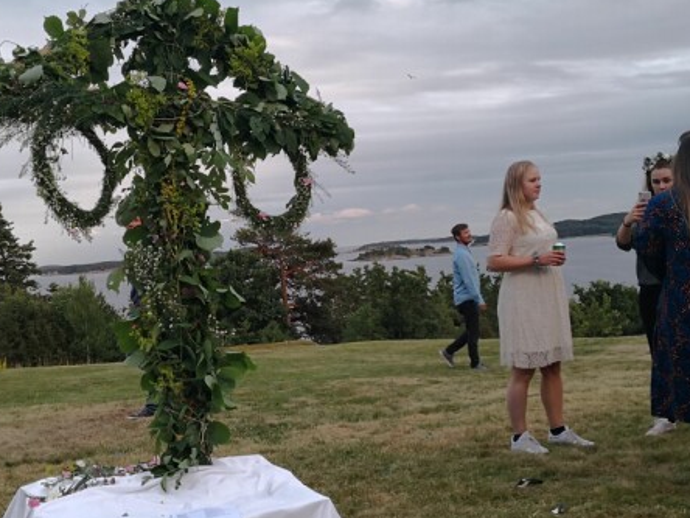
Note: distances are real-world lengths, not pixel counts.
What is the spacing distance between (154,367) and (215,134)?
116cm

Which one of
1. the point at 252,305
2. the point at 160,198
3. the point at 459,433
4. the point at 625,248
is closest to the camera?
the point at 160,198

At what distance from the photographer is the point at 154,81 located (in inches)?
168

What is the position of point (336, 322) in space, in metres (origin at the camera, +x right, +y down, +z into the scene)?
(-0.46, 3.45, 48.61)

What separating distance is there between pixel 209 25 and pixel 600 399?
18.7ft

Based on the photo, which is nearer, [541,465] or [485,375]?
[541,465]

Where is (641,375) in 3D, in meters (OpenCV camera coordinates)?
(3.32, 1.31, 10.06)

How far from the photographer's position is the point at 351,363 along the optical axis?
1392 centimetres

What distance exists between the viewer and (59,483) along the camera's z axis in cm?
452

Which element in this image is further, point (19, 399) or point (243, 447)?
point (19, 399)

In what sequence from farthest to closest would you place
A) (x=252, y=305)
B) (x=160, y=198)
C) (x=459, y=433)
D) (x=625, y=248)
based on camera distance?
(x=252, y=305) > (x=459, y=433) > (x=625, y=248) > (x=160, y=198)

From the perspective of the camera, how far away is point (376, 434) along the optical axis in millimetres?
7558

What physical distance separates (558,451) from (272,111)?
3.31m

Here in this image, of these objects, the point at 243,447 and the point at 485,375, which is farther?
the point at 485,375

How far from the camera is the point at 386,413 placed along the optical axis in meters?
8.74

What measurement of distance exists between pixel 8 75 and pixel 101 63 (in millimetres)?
435

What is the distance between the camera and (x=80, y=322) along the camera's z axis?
145ft

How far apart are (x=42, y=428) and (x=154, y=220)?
566 cm

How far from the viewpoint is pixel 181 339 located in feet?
14.0

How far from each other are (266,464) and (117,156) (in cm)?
168

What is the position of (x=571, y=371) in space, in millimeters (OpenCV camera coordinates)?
(2787, 1379, 11054)

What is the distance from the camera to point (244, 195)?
472cm

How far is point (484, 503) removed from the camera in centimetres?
523
